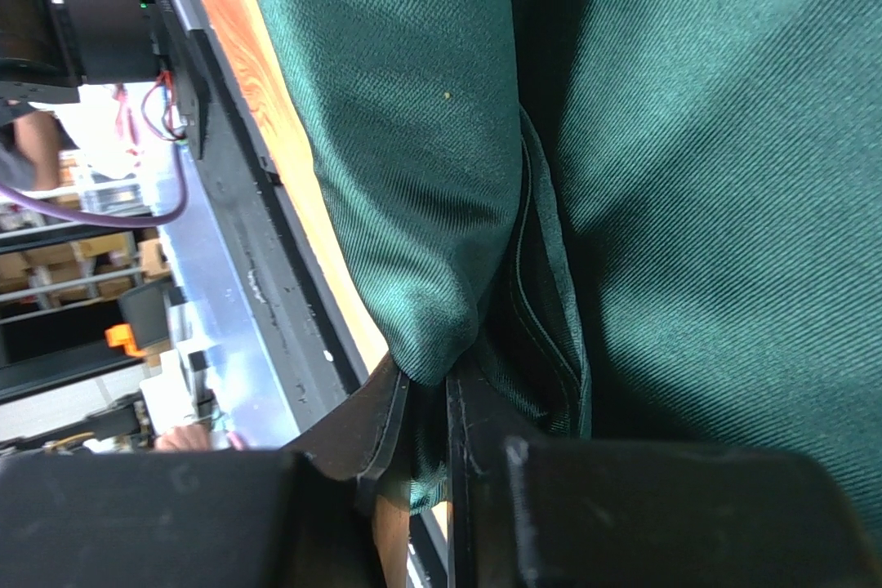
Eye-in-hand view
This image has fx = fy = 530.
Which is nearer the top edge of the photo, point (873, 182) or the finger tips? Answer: point (873, 182)
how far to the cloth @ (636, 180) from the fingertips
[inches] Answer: 2.9 inches
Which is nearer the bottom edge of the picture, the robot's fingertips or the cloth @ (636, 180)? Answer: the robot's fingertips
